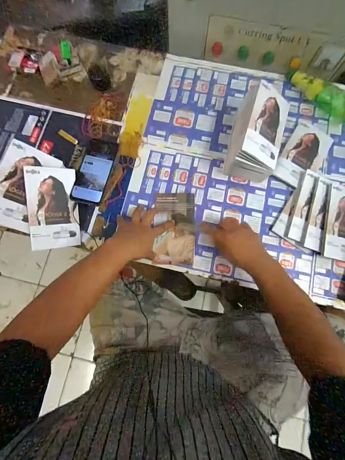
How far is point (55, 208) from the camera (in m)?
0.491
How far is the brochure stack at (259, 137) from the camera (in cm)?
53.3
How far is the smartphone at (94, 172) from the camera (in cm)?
52.3
